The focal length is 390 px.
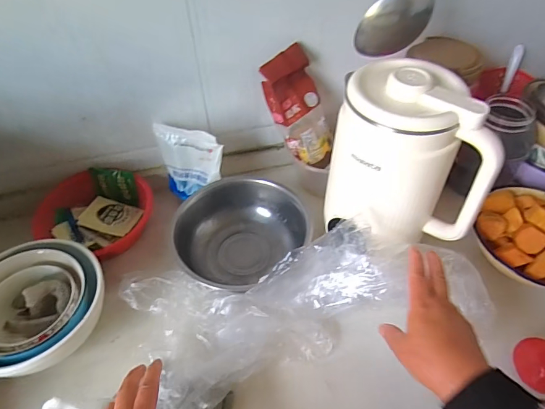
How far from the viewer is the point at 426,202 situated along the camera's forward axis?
48.8 cm

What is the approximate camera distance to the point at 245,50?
587mm

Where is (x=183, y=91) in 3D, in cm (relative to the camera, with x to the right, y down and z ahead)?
(-13.7, -17.5, 59.6)

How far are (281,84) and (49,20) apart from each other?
1.025 ft

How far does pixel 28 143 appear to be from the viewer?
1.887 ft

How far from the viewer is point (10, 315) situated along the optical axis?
48.7 centimetres

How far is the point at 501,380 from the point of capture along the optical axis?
304mm

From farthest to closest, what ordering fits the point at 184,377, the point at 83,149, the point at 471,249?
the point at 83,149
the point at 471,249
the point at 184,377

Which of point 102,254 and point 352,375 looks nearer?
point 352,375

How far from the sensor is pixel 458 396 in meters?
0.305

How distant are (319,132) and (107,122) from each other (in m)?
0.334

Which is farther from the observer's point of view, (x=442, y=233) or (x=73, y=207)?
(x=73, y=207)

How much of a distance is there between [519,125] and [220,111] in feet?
1.494

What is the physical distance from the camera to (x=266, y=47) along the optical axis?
594 mm

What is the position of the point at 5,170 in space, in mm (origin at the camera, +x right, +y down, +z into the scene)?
(-413, -52, 596)

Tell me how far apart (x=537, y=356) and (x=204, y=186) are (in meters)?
0.491

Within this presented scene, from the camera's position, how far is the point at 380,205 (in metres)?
0.463

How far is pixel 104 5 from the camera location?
0.491 meters

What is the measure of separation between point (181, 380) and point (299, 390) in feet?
0.458

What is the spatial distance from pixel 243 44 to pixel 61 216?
15.66 inches

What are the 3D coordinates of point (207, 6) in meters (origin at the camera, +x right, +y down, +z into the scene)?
(-0.089, -0.269, 0.524)

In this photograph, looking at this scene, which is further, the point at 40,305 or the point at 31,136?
the point at 31,136

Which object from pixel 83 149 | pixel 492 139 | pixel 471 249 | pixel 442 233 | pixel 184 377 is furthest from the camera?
pixel 83 149
